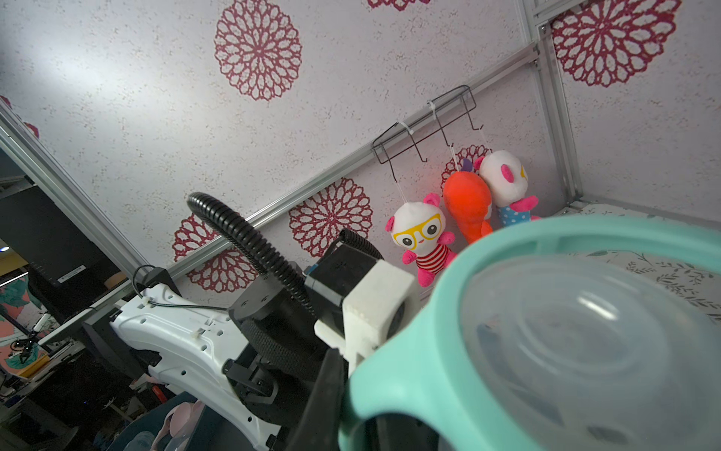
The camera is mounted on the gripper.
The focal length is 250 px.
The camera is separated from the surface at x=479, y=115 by 23.7 in.
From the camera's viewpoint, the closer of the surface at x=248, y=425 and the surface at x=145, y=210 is the surface at x=248, y=425.
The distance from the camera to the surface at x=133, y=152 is 20.5 in.
